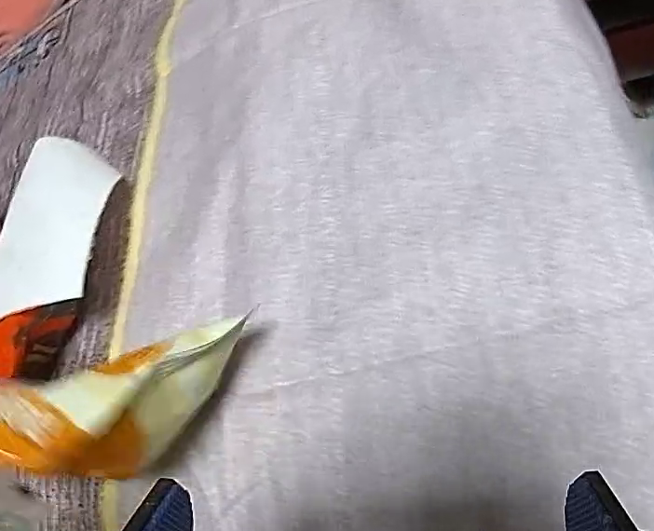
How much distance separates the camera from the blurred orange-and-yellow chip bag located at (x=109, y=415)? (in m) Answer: That's 0.204 m.
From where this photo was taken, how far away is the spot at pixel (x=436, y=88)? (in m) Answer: The depth is 0.272 m.
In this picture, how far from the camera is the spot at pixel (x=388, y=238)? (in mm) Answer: 246 mm.
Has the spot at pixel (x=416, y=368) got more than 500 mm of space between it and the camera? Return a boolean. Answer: False
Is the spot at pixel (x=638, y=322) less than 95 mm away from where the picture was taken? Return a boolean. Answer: False
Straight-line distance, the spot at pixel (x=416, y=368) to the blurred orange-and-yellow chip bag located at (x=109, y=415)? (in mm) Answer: They're about 120 mm apart.
